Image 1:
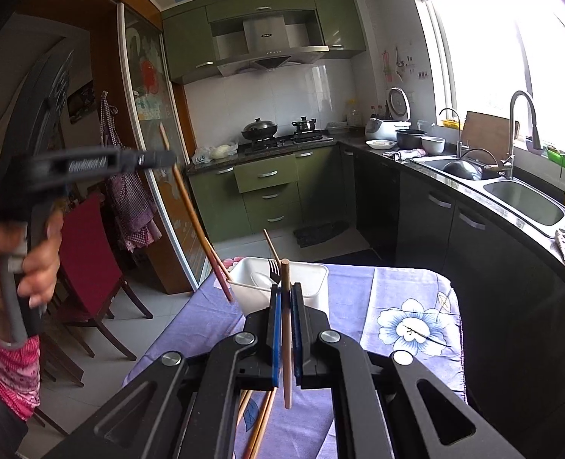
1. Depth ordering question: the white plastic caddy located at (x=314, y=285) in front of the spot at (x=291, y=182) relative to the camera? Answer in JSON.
{"value": true}
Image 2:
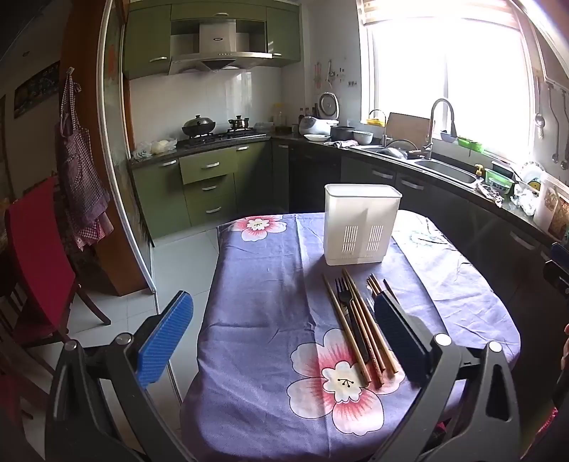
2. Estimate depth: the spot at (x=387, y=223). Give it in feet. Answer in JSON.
{"value_ft": 1.3}
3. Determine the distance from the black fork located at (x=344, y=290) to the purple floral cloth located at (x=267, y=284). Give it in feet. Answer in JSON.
{"value_ft": 0.5}
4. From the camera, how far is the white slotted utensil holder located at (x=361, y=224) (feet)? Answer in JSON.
{"value_ft": 1.3}
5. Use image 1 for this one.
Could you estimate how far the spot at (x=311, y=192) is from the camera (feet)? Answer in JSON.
{"value_ft": 6.5}
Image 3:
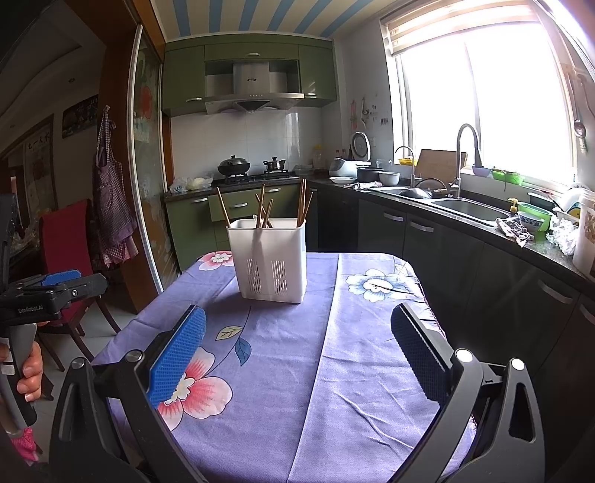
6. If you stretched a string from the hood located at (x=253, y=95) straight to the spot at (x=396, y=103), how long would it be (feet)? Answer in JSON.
{"value_ft": 4.1}
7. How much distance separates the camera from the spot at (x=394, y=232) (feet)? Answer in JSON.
{"value_ft": 3.4}
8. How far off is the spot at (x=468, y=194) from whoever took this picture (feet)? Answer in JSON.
{"value_ft": 3.4}
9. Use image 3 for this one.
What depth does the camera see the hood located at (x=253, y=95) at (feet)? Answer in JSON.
{"value_ft": 5.7}
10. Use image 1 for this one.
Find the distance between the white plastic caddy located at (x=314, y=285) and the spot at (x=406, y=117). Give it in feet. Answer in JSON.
{"value_ft": 5.3}
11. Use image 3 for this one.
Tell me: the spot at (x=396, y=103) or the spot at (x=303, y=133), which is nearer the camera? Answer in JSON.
{"value": "spot at (x=396, y=103)"}
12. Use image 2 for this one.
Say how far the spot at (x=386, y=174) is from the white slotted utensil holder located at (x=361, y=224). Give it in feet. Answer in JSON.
{"value_ft": 2.6}
